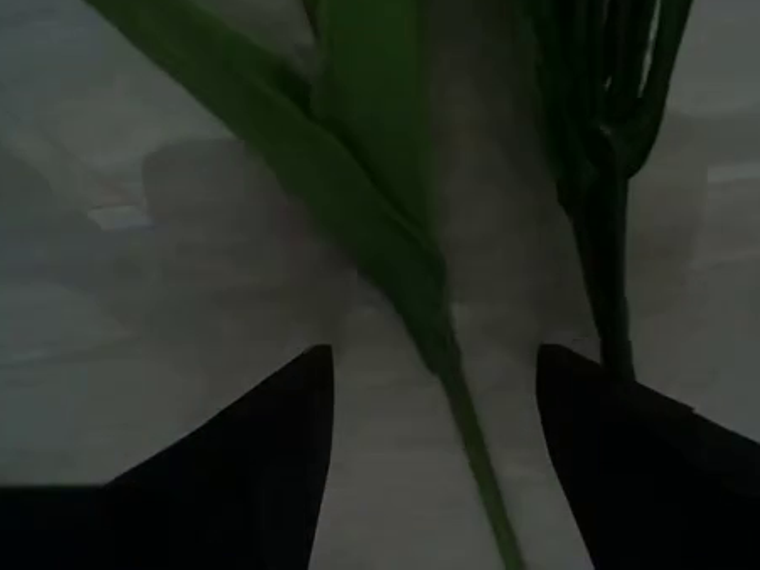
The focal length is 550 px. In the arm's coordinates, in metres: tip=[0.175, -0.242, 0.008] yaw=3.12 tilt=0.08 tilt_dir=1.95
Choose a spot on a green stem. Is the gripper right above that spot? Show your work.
Green stem: pixel (418, 284)
Spot straight below the gripper: (436, 355)
Error right in the image ≈ -0.003 m
Error up in the image ≈ 0.017 m
Image right, in the arm's axes = (cos(yaw), sin(yaw)) = (cos(3.12), sin(3.12)) = (-1.000, 0.022)
Image up, in the arm's axes = (-sin(yaw), cos(yaw)) = (-0.022, -1.000)
Move = error right × image right + error up × image up = -0.003 × (-1.000, 0.022) + 0.017 × (-0.022, -1.000) = (0.003, -0.017) m
Goal = tip + move = (0.175, -0.242) + (0.003, -0.017) = (0.178, -0.259) m
Distance to move = √(0.003² + (-0.017)²) = 0.017 m
Lined up (within 0.02 m)? 0.017 < 0.02, so yes
